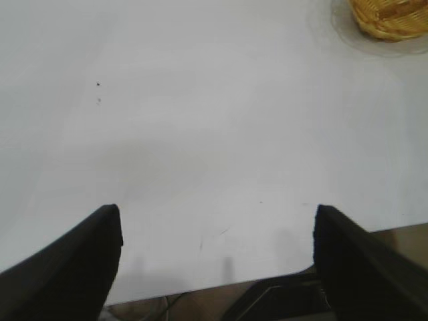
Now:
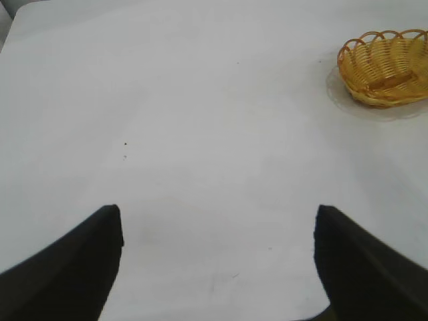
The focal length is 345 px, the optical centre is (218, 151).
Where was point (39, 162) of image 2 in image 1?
[1, 105]
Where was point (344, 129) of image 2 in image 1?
[347, 66]
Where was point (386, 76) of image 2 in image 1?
[399, 1]
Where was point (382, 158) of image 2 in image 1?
[385, 101]
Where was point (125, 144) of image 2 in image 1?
[96, 85]
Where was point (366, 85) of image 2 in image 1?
[376, 12]
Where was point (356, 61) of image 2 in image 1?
out of view
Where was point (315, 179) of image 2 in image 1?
[312, 126]
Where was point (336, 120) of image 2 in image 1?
[338, 55]
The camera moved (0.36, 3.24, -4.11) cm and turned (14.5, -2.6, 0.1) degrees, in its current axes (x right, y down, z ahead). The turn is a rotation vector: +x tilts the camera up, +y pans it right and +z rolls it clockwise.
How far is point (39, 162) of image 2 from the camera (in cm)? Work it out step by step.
Same point in image 1: (1, 105)
Lens distortion: small
Corrected for the turn = (1, 105) rotated by (-14.5, 2.6, -0.1) degrees = (23, 193)
Disparity in y = 193 − 162 = 31 px
Pixels from centre = 193 − 151 = 42 px
Depth = (focal length × move down − pixels from centre × move ahead) / disparity = (345 × 3.24 − 42 × (-4.11)) / 31 = (1117.8 − (-172.62)) / 31 = 1290.42 / 31 = 41.6 cm
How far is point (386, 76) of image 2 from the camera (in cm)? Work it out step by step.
Same point in image 1: (399, 1)
Lens distortion: small
Corrected for the turn = (399, 1) rotated by (-14.5, 2.6, -0.1) degrees = (405, 94)
Disparity in x = 405 − 386 = 19 px
Pixels from centre = 405 − 218 = 187 px
Depth = (focal length × move right − pixels from centre × move ahead) / disparity = (345 × 0.36 − 187 × (-4.11)) / 19 = (124.2 − (-768.57)) / 19 = 892.77 / 19 = 47.0 cm
